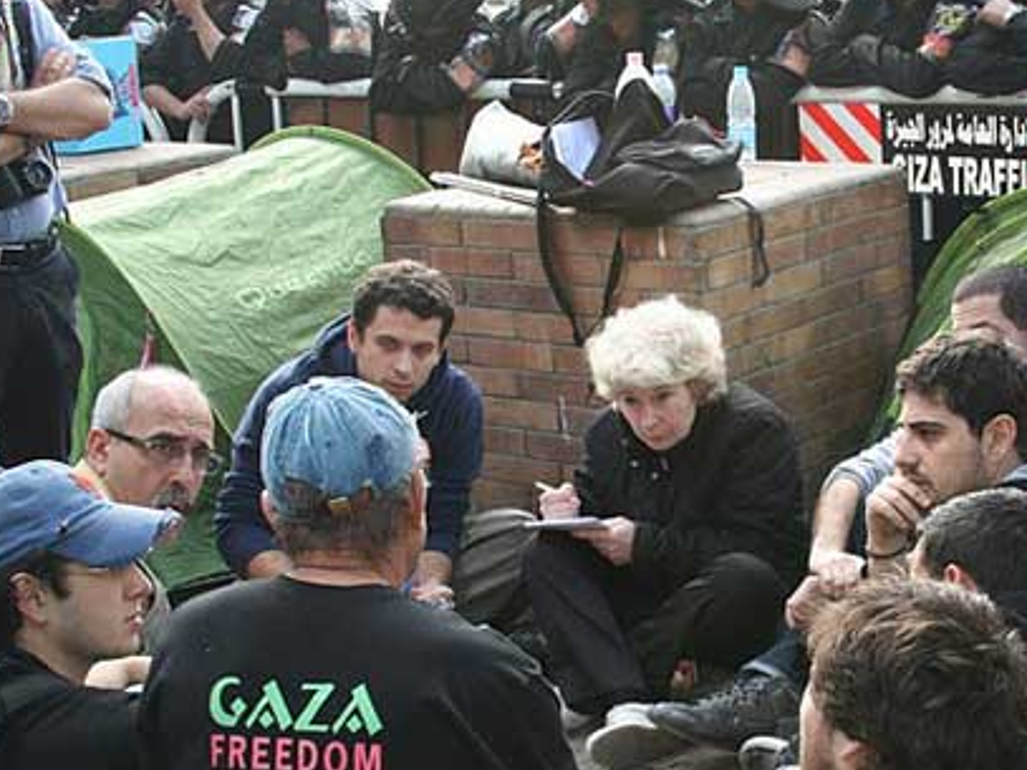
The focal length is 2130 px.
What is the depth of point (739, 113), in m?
8.930
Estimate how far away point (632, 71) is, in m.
6.469
